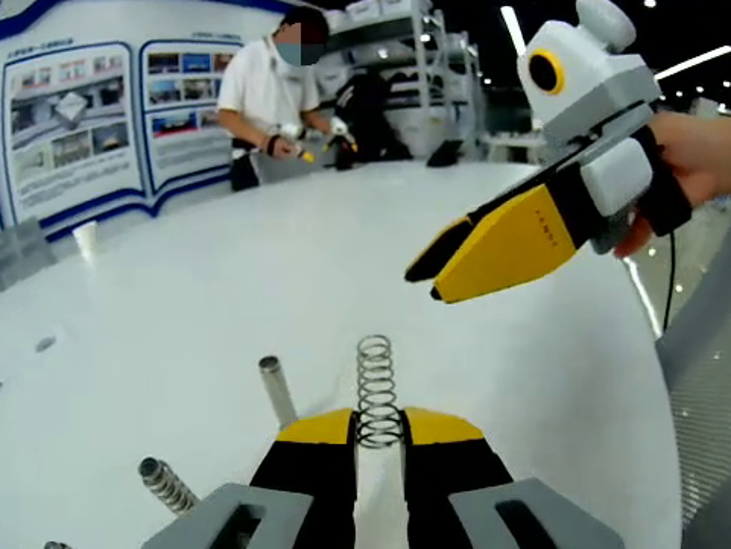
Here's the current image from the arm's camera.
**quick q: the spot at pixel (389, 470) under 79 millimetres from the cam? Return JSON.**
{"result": false}

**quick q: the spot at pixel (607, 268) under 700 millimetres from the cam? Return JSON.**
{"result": true}

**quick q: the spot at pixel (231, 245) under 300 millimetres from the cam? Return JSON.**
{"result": false}

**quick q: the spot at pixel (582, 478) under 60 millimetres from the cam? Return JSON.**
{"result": false}

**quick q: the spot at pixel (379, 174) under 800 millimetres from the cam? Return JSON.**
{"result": false}

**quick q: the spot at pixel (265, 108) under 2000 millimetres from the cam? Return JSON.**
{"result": true}

